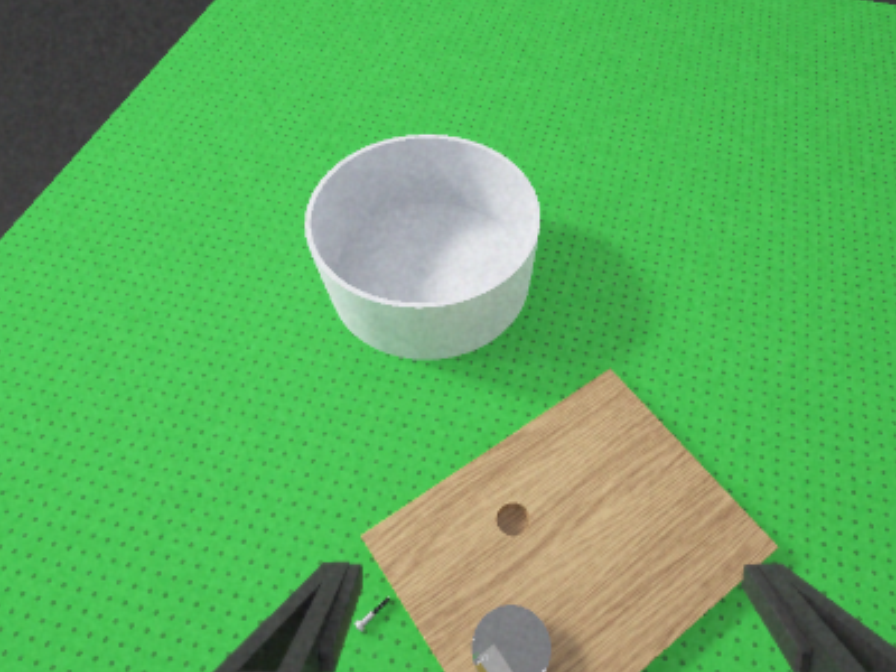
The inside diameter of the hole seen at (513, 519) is 0.021 m.
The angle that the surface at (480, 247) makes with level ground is 0°.
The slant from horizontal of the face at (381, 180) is 87°.
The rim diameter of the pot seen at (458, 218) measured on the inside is 0.156 m.
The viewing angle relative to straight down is 33°.
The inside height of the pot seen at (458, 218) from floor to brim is 0.066 m.
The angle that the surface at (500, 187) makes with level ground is 87°.
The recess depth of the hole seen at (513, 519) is 0.012 m.
